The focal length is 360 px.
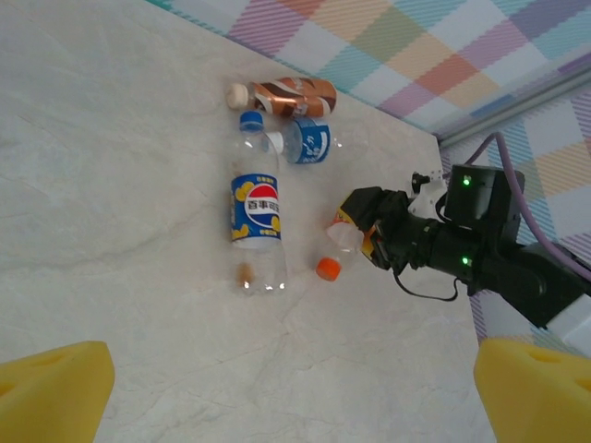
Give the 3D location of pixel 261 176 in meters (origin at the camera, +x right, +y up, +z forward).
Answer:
(-0.033, 0.054, 0.423)

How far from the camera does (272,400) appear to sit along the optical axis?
41.8 cm

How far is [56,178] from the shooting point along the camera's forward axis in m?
0.344

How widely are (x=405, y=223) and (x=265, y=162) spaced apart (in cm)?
18.6

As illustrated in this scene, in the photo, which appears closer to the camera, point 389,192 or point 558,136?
point 389,192

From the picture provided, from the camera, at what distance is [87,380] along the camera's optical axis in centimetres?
8.2

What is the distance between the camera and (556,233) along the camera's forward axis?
0.708 metres

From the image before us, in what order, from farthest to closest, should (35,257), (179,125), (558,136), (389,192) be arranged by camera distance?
(558,136), (389,192), (179,125), (35,257)

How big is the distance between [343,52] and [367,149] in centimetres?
17.2

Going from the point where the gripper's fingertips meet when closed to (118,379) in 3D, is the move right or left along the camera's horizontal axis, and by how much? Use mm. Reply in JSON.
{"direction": "left", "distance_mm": 158}

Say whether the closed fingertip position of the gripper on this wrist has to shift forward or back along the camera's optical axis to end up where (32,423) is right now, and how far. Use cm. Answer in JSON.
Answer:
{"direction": "back", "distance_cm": 2.7}

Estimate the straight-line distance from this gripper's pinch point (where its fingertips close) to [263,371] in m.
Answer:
0.358

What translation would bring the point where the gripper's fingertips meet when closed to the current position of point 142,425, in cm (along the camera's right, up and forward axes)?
(-13.7, -15.3, 23.9)

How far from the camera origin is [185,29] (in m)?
0.489

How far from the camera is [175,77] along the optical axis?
1.509 ft

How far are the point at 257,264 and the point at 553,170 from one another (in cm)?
65.2

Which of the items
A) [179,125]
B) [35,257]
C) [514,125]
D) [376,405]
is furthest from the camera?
[514,125]

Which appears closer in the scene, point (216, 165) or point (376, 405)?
point (216, 165)

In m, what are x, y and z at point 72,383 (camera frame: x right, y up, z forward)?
(-0.047, -0.035, 0.077)

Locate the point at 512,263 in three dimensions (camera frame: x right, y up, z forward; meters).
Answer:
(0.212, -0.039, 0.342)

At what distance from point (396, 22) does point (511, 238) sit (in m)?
0.377

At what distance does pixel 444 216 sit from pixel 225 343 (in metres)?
0.282

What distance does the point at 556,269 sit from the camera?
1.041ft

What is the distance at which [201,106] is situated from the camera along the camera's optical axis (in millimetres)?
472

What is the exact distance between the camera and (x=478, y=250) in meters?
0.369

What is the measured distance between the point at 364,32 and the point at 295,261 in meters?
0.376

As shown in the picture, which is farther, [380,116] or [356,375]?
[380,116]
